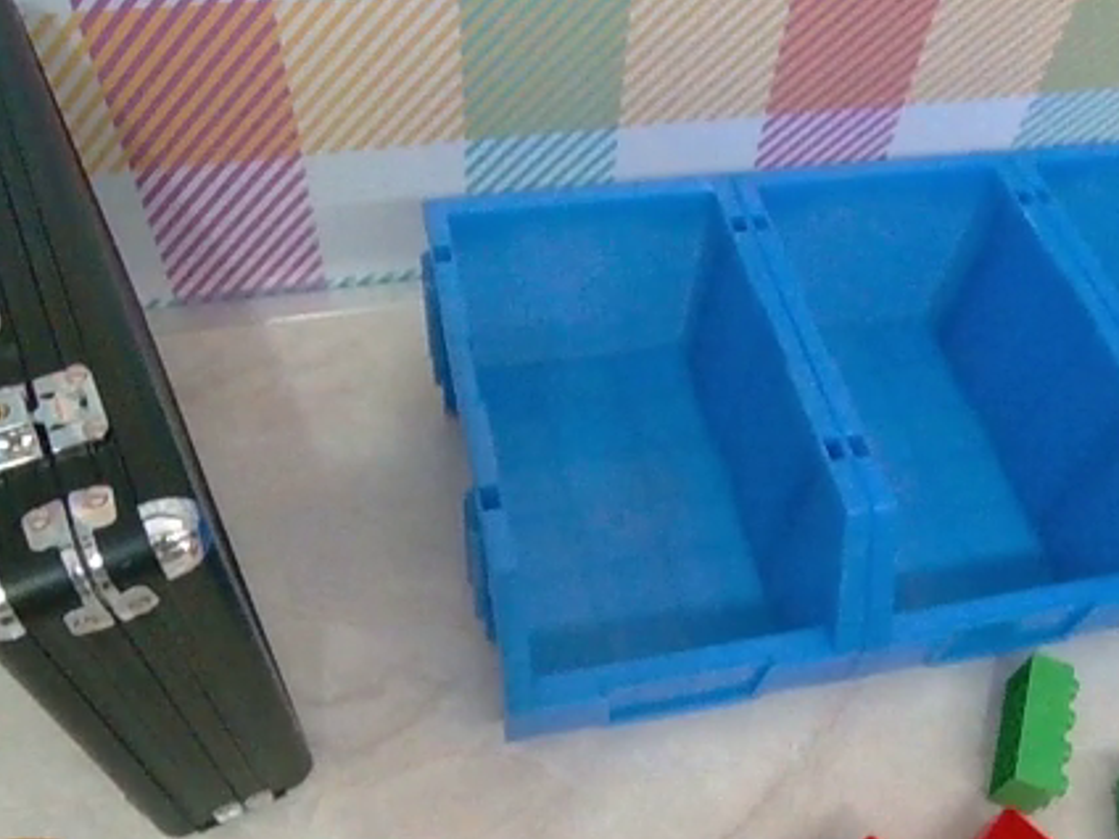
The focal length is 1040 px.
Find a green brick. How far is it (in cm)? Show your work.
Position in the image: (1038, 726)
Endpoints: (1024, 811), (1048, 654)
Size in pixels = √((1048 − 1024)² + (811 − 654)²) = 159 px
Actual size ≈ 7.1 cm
Distance = focal length × actual size ÷ size in pixels = 1040 × 7.1 ÷ 159 = 46.4 cm
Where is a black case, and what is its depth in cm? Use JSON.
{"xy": [56, 476], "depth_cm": 26.8}
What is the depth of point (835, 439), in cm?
42.9
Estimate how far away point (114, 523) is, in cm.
26.2
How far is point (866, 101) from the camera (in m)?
0.609
